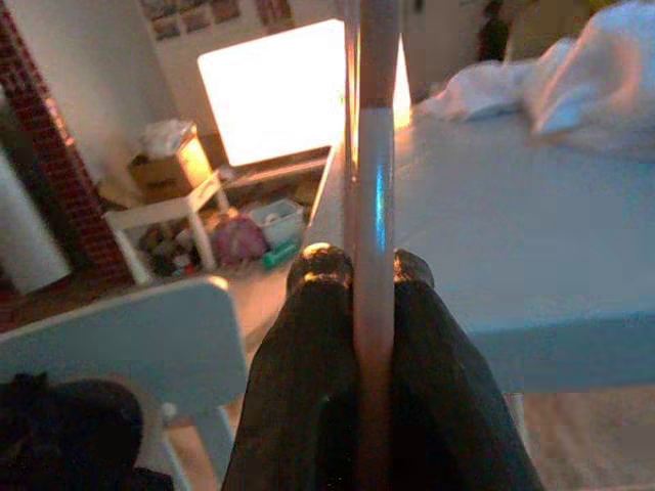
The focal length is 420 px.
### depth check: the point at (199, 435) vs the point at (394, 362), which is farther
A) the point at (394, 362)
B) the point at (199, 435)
B) the point at (199, 435)

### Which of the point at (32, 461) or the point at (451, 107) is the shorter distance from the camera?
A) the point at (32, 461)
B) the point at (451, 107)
A) the point at (32, 461)

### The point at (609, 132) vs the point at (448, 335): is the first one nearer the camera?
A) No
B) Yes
A) No

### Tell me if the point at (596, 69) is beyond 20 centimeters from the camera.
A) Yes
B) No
A) Yes

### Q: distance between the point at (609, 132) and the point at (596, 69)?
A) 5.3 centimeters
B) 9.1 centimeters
A) 5.3 centimeters

